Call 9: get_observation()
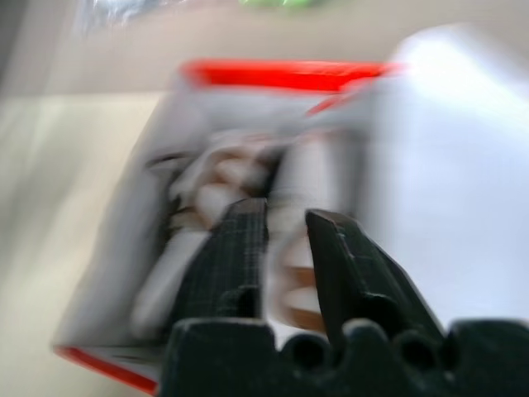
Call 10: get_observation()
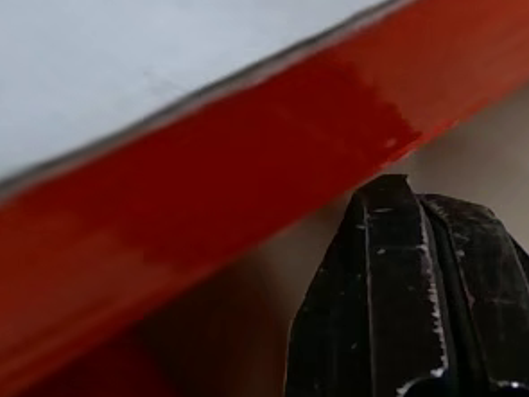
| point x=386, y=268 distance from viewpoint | 0.071 meters |
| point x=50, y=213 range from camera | 0.080 meters |
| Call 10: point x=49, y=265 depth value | 0.084 meters |
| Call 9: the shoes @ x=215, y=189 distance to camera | 0.203 meters |
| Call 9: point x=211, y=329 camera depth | 0.057 meters |
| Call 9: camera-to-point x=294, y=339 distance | 0.057 meters |
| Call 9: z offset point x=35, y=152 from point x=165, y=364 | 0.309 meters |
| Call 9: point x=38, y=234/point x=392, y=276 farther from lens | Point x=38, y=234 |
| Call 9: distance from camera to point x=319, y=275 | 0.083 meters |
